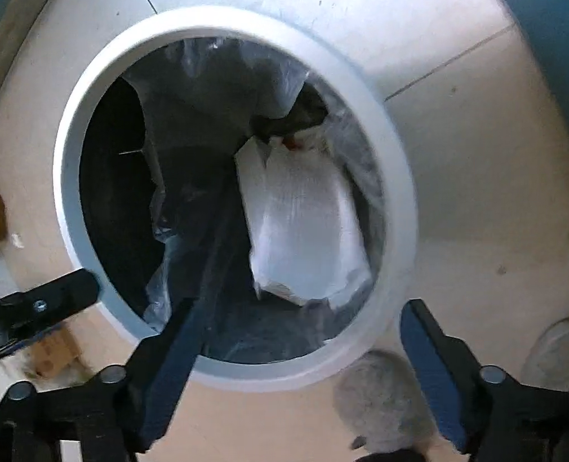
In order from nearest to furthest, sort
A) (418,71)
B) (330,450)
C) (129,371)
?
(129,371), (418,71), (330,450)

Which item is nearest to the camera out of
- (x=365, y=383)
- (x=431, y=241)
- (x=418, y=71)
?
(x=418, y=71)

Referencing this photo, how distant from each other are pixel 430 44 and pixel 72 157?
13.63 inches

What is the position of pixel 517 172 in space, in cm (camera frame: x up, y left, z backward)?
(6.2, -25.6, -31.5)

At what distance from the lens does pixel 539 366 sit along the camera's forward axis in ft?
1.21

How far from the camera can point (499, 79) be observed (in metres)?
0.29

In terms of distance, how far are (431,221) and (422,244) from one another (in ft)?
0.10

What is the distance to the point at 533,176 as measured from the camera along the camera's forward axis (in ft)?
1.01

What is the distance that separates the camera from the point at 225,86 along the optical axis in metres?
0.19

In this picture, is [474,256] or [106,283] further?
[474,256]

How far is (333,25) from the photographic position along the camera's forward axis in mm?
330

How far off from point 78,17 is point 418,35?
0.53 m

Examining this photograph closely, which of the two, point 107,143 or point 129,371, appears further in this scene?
point 107,143

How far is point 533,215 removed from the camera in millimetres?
323

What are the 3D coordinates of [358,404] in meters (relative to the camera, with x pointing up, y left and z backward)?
(-0.265, -0.109, -0.470)

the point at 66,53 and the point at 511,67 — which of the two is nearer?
the point at 511,67

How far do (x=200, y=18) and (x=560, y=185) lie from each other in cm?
39.2

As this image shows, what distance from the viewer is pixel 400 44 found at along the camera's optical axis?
1.032 ft

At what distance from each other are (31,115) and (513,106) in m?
0.80

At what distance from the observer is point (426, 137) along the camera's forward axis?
1.115 feet

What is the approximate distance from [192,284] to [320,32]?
0.29 metres

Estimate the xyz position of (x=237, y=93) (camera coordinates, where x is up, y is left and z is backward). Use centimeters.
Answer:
(8.1, 2.8, -19.2)

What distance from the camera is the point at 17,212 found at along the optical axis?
0.64m
